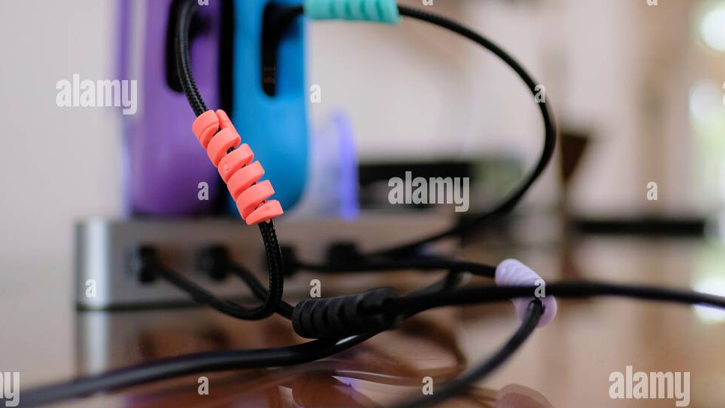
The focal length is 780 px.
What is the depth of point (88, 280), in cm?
26.9
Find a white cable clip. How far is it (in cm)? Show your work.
Position in the image: (525, 280)
Opposite edges: (502, 261), (552, 318)
Apparent size = sqrt((552 - 502)^2 + (318 - 261)^2) = 76 px
Physical size ≈ 2.0 cm
Depth = focal length * physical size / apparent size = 780 * 2.0 / 76 = 20.5 cm
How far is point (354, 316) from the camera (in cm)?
17.6
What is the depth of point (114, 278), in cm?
27.0
